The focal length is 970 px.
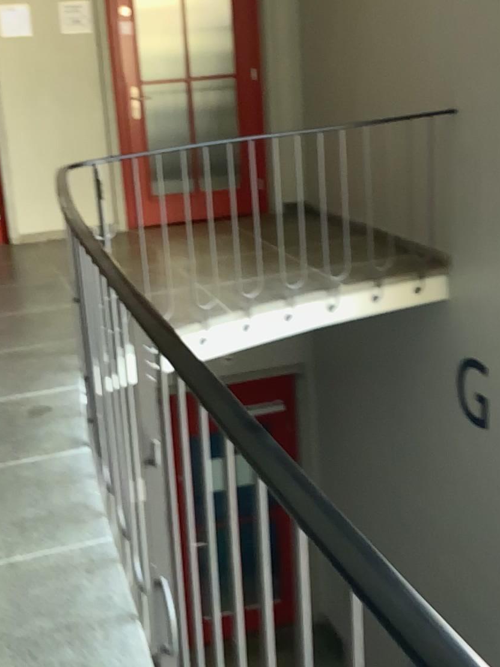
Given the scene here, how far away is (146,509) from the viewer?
2146 millimetres

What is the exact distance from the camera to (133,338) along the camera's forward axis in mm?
2043

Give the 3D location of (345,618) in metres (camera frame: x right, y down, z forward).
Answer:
(0.10, 0.29, 1.02)

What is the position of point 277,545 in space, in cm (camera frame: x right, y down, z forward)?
(3, 27, 123)

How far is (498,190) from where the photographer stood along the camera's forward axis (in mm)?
4953

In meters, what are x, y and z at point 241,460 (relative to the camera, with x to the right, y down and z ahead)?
(-0.01, 0.17, 1.33)

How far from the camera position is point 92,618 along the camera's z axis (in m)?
2.49

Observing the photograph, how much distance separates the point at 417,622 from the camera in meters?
0.85

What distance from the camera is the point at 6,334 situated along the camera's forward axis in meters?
4.91

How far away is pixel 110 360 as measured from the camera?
223 cm

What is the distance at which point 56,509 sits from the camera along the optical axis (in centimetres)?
307

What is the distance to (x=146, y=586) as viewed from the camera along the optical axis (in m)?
2.28
